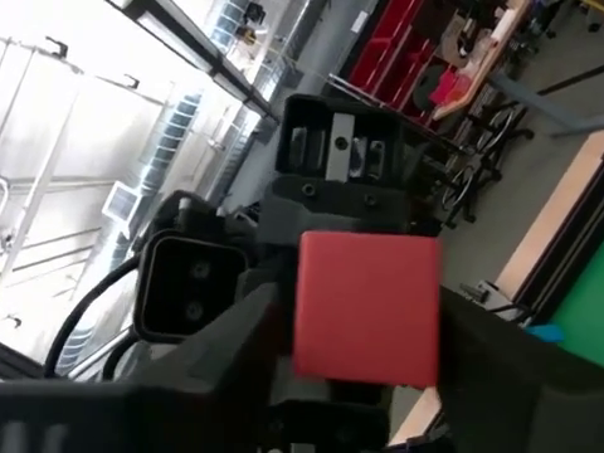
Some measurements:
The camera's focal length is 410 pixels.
How far back from the lens is the point at 200,40?
[A] 4.77 m [B] 2.47 m [C] 17.82 m [D] 9.22 m
=> B
Need depth of the point at 117,108 from the camera.
[A] 6.70 m [B] 3.17 m [C] 1.50 m [D] 14.13 m
=> B
For this image, is the point at 522,160 less than 1.2 m away from the camera?
[A] Yes [B] No
=> B
Which sits further from the lens, the point at 525,316 or the point at 160,126?
[A] the point at 525,316 [B] the point at 160,126
=> B
How far from the camera would you say the point at 45,238 is?
[A] 1.70 m [B] 3.32 m
=> B
Can you tell how far the point at 424,126 is from the camera?
[A] 3.52 m [B] 5.48 m [C] 8.53 m
=> A
